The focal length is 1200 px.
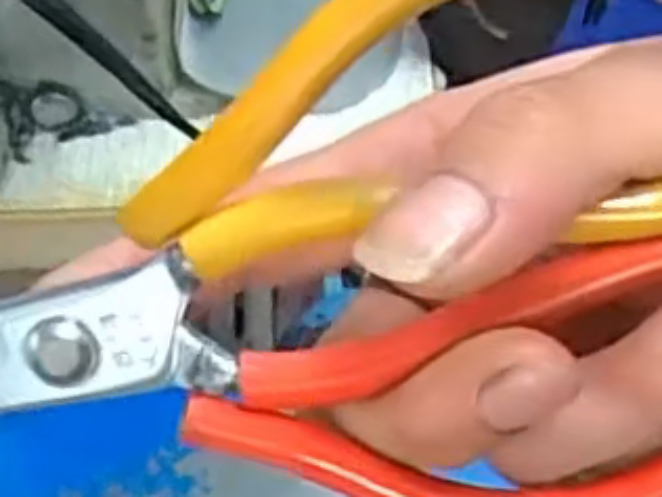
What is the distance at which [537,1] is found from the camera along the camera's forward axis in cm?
51.3

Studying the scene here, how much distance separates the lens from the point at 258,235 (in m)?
0.196

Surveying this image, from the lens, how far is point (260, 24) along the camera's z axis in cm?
50.0

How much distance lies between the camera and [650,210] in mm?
196

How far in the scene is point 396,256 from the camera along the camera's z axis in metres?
0.176

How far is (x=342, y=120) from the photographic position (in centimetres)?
48.8

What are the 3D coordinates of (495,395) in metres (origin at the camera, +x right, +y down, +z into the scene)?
(0.027, 0.024, 0.196)

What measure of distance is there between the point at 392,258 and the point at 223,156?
35 mm

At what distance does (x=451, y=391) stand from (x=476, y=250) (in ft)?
0.102

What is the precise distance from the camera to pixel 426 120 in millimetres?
230

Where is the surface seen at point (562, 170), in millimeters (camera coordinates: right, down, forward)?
(34, -11, 181)

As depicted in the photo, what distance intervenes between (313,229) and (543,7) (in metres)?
0.344

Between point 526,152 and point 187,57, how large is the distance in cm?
30.4

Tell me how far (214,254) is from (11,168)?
0.294m

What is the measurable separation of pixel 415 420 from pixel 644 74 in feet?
0.217

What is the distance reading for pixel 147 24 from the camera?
1.459 ft

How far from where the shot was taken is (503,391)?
0.196 m

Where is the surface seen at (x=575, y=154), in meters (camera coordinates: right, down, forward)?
(0.036, -0.014, 0.182)
